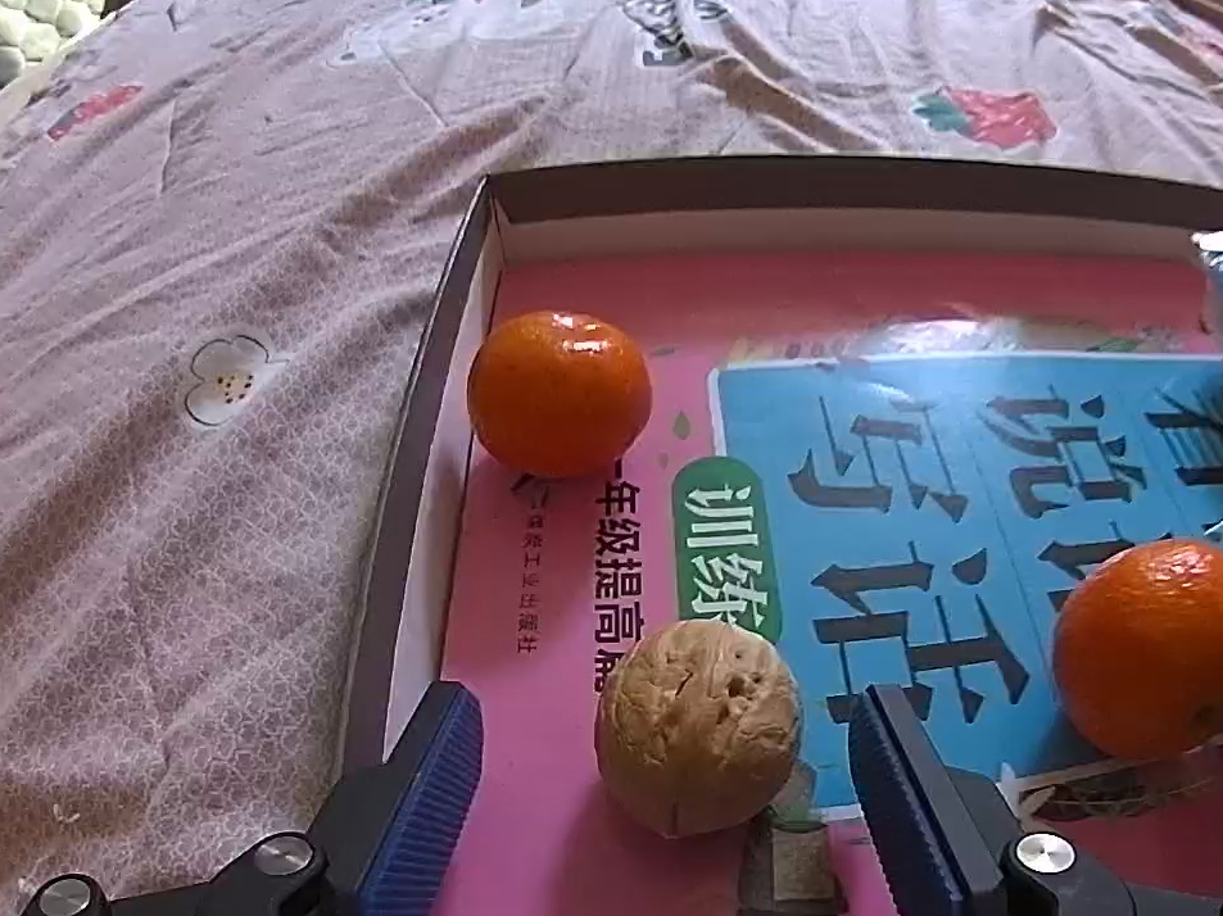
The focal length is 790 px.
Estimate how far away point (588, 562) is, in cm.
16.0
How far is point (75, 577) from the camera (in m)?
0.151
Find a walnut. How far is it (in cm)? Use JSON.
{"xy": [696, 734], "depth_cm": 10.9}
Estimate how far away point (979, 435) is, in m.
0.179
